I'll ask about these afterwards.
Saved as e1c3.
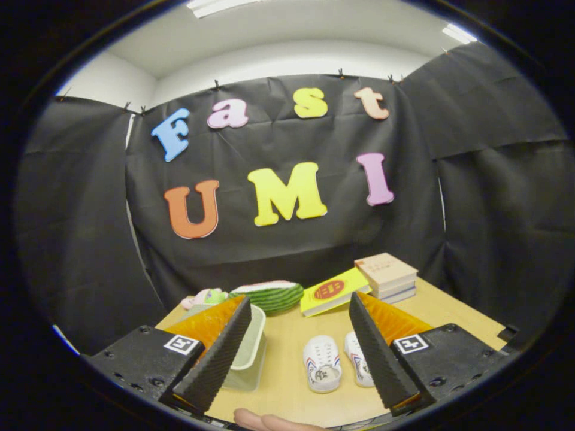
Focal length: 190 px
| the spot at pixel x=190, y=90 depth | 38 inches |
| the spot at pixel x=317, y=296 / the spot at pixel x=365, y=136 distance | 38 inches |
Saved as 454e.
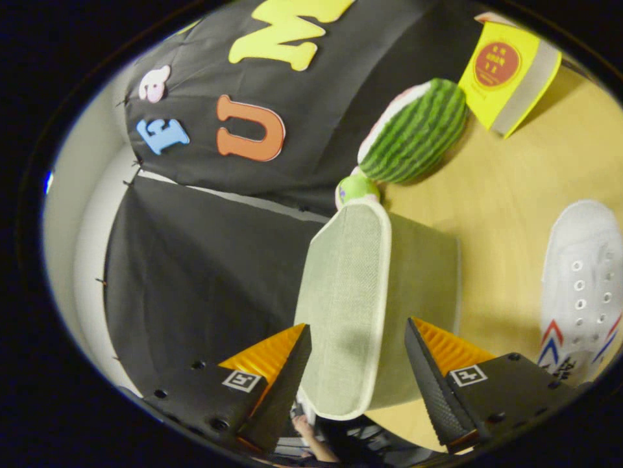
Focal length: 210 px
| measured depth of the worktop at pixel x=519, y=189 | 6 inches |
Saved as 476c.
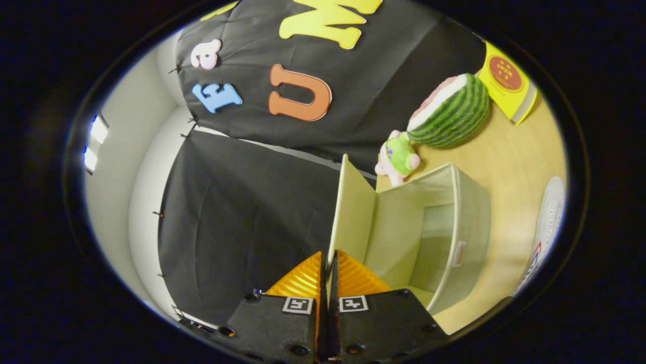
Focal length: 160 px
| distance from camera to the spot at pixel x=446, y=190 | 10 inches |
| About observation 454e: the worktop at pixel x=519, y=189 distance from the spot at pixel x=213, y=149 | 40 inches |
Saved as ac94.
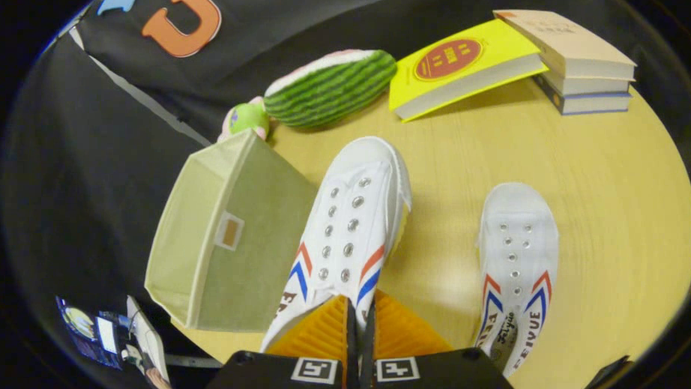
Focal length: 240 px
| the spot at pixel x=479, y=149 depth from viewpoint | 12 inches |
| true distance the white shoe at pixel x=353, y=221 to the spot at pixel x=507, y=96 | 15 inches |
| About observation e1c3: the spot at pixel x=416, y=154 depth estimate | 35 inches |
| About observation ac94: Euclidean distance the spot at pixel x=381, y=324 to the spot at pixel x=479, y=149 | 12 inches |
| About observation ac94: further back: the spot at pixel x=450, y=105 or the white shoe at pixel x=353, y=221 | the spot at pixel x=450, y=105 |
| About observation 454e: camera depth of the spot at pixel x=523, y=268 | 5 inches |
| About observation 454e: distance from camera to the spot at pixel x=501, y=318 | 6 inches |
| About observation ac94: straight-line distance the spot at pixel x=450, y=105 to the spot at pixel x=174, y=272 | 23 inches |
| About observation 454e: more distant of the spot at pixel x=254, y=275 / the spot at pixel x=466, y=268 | the spot at pixel x=254, y=275 |
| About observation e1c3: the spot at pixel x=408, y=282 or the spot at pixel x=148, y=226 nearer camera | the spot at pixel x=408, y=282 |
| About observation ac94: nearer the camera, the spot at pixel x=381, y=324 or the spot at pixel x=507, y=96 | the spot at pixel x=381, y=324 |
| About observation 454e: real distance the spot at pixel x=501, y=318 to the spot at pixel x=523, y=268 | 3 inches |
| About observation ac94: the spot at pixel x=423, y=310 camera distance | 9 inches |
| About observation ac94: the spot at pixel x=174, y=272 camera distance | 12 inches |
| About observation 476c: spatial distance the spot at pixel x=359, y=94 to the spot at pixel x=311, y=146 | 18 inches |
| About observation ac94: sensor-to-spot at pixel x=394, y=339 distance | 3 inches |
